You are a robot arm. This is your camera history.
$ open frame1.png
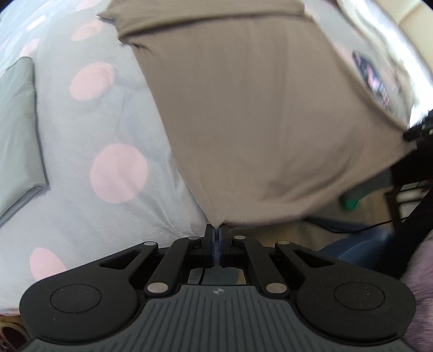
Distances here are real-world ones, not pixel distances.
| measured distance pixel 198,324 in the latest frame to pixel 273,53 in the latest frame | 33.5 cm |
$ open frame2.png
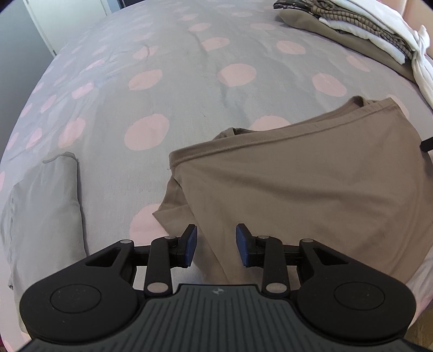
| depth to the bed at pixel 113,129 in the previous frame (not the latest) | 21.6 cm |
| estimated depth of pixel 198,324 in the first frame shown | 4.5 cm |
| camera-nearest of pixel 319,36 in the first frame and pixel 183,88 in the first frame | Pixel 183,88 in the first frame |
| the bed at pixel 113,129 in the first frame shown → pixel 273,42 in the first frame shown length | 27.8 cm |
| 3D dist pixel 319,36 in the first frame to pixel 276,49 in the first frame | 15.4 cm |
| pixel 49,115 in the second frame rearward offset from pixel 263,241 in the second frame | 27.0 cm |
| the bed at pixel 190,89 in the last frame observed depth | 32.1 cm |
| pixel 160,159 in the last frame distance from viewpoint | 26.1 cm |
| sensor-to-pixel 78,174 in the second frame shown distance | 26.8 cm |
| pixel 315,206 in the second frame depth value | 20.7 cm |
